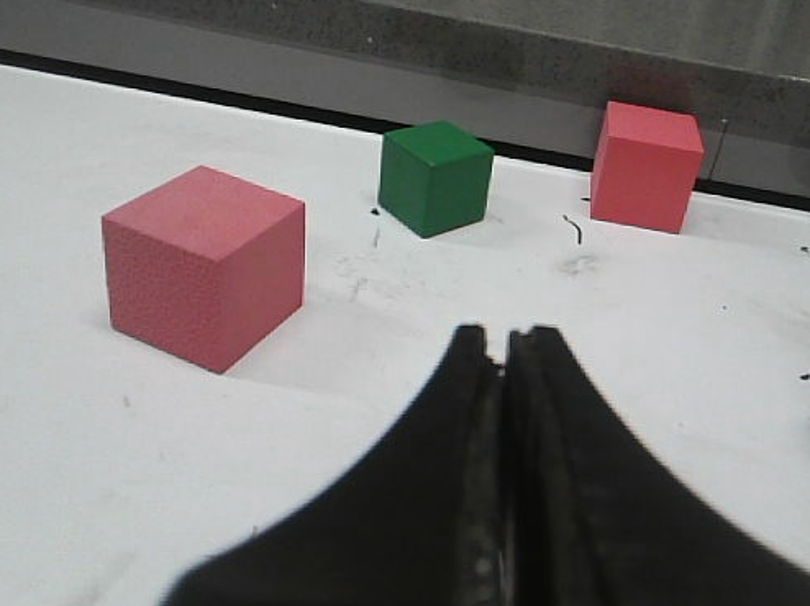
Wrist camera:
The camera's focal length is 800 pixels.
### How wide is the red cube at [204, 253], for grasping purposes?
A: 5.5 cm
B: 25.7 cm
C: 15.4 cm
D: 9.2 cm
D

